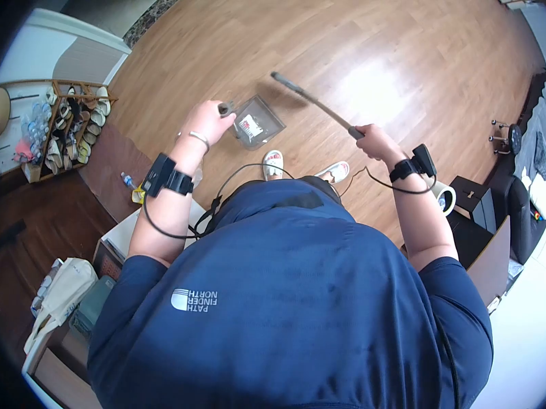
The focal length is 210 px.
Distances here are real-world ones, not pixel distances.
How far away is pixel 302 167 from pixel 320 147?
0.576 feet

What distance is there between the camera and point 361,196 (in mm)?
1421

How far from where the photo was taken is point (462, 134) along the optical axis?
4.024 ft

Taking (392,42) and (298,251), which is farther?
(392,42)

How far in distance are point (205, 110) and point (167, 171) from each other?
137 millimetres

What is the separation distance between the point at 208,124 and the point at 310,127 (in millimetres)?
1029

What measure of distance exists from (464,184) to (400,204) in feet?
5.646

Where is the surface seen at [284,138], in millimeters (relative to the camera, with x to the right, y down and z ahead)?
(67, -419, 1286)

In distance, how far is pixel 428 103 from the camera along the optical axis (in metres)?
1.170

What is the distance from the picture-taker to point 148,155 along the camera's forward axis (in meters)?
1.319

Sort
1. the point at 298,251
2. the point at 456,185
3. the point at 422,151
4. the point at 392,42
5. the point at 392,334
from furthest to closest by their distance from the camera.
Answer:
1. the point at 456,185
2. the point at 392,42
3. the point at 422,151
4. the point at 298,251
5. the point at 392,334

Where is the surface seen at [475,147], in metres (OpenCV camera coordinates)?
(1.996, -0.573, 1.277)

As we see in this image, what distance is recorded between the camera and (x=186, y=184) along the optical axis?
348 millimetres

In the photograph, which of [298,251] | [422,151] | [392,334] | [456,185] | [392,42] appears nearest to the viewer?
[392,334]

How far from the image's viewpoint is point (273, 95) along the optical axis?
116.1cm

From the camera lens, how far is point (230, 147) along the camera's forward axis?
4.214 feet

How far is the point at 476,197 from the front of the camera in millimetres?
1076

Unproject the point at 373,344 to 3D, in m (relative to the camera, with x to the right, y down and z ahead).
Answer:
(0.084, 0.123, 0.136)

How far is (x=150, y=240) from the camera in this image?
0.967ft

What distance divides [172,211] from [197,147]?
120mm

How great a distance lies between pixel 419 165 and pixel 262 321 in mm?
408

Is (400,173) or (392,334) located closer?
(392,334)
